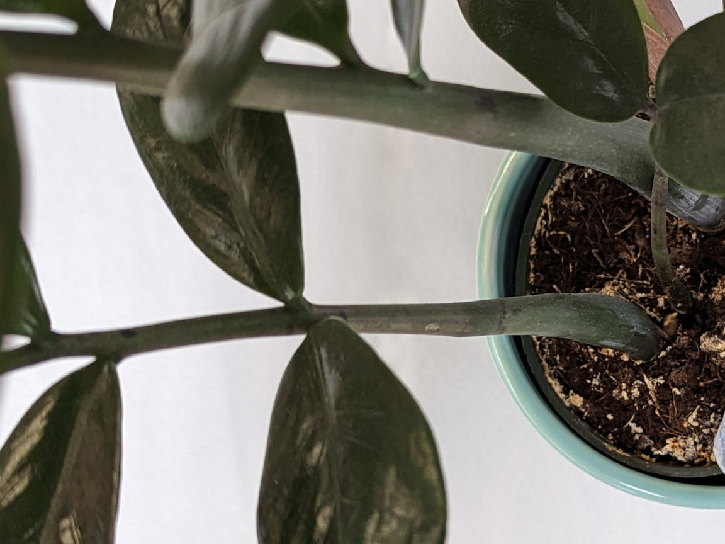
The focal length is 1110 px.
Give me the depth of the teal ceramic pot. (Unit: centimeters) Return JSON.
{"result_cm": 32.9}

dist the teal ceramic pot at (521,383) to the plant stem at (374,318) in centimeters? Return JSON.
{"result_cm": 10.3}

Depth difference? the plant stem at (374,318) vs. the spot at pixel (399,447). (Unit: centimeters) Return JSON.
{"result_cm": 3.1}

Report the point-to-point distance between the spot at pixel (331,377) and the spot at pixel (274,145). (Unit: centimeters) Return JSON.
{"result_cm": 5.0}

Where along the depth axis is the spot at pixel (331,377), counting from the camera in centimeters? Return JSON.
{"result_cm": 21.2}

